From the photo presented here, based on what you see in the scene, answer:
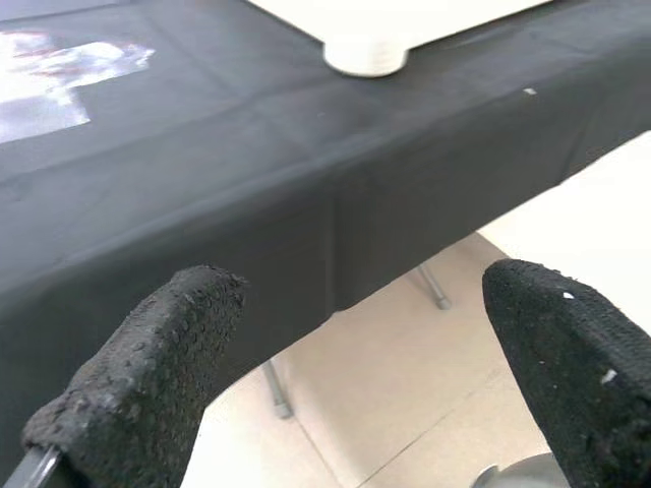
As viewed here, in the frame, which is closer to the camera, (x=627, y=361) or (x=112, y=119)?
(x=627, y=361)

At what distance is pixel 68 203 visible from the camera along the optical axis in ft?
0.732

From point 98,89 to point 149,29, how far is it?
0.112 m

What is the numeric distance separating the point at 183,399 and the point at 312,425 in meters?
0.855

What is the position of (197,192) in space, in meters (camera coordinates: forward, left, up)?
(0.230, 0.073, 0.029)

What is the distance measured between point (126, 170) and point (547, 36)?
0.390 m

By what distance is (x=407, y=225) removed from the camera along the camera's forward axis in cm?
30.9

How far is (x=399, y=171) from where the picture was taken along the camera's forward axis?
0.274m

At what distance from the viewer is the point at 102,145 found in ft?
0.850

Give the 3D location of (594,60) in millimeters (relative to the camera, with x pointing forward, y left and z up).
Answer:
(358, -230, 160)

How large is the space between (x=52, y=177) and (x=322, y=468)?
75.5 cm

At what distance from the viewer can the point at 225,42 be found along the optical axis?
36.6 cm

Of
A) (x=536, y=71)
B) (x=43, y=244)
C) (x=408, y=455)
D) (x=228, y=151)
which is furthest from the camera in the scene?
(x=408, y=455)

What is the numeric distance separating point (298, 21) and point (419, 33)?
111 mm

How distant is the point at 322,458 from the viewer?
0.817m

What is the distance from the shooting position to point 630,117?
416mm

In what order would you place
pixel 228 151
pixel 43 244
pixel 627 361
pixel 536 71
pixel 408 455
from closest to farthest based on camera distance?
pixel 627 361, pixel 43 244, pixel 228 151, pixel 536 71, pixel 408 455

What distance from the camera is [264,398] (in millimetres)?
877

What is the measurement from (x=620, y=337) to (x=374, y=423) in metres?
0.874

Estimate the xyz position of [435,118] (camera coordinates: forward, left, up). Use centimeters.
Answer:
(28.9, -7.4, 8.8)

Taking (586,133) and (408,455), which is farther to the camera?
(408,455)

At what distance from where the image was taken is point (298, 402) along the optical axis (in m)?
0.878

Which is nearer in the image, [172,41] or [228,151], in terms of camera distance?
[228,151]
